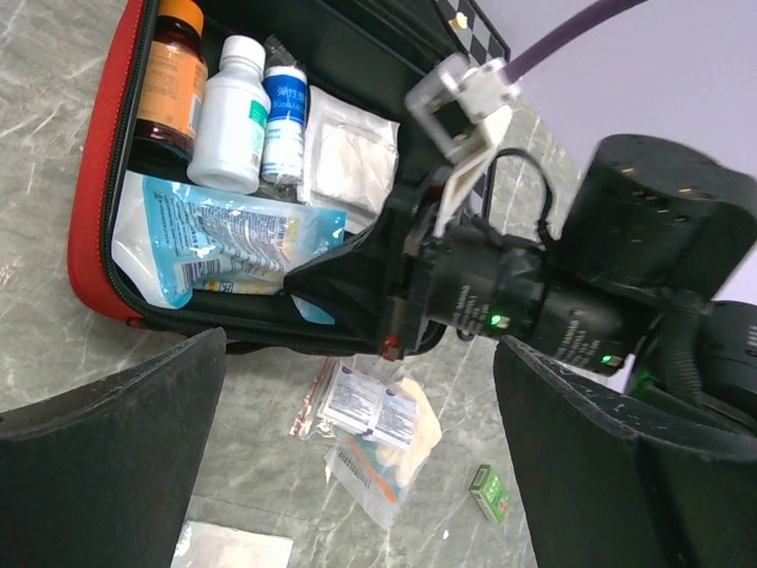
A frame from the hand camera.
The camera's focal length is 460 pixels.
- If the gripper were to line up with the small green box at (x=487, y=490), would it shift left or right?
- Looks like right.
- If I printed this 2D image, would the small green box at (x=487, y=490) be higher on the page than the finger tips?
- No.
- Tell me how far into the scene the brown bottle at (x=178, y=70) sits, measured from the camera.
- That's 10.6 inches.
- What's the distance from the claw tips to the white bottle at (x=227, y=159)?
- Approximately 7.6 inches.
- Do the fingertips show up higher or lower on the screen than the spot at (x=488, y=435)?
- In the picture, the fingertips appear higher than the spot at (x=488, y=435).
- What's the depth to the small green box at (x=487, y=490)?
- Roughly 20.1 inches from the viewpoint.
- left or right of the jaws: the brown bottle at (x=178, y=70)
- My answer: left.
